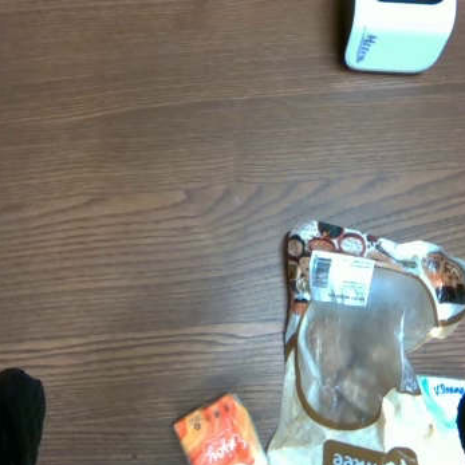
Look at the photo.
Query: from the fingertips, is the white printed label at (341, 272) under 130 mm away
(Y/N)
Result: N
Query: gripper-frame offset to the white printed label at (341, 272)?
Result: right by 71 mm, down by 91 mm, forward by 212 mm
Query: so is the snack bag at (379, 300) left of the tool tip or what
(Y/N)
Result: N
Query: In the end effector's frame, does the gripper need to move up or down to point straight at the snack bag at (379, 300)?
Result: down
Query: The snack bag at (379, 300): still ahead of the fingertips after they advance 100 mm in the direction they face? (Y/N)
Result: Y
